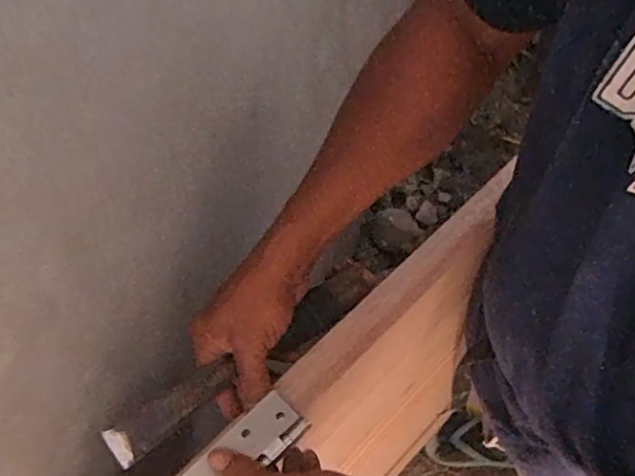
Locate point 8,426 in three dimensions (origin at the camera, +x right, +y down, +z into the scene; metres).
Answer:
(-0.189, 0.118, 0.346)

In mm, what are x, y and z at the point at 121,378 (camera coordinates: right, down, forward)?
(-152, 112, 440)

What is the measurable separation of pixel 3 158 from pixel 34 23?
0.070 m

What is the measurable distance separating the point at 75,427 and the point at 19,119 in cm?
22.4

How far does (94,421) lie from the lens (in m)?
0.423

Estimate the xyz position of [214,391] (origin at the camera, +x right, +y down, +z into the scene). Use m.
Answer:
(-0.079, 0.122, 0.433)

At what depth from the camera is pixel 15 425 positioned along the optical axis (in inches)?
13.93

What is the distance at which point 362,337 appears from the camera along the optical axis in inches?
18.14

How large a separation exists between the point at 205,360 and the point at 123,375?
0.211 ft

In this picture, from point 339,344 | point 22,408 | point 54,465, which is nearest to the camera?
point 22,408

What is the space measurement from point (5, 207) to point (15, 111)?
51 millimetres

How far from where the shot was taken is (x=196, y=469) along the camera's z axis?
0.394 metres

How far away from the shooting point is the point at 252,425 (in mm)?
413

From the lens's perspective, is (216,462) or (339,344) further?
(339,344)

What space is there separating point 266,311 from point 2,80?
228mm

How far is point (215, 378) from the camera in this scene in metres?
0.435

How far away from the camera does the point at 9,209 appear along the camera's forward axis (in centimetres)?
31.9

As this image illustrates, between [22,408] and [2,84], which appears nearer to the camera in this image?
[2,84]

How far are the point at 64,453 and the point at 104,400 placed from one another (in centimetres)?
4.5

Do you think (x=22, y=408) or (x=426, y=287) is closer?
(x=22, y=408)

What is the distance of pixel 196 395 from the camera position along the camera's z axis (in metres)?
0.430

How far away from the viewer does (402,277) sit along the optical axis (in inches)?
19.42

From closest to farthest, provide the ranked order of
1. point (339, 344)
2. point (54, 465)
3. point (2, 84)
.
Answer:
point (2, 84), point (54, 465), point (339, 344)
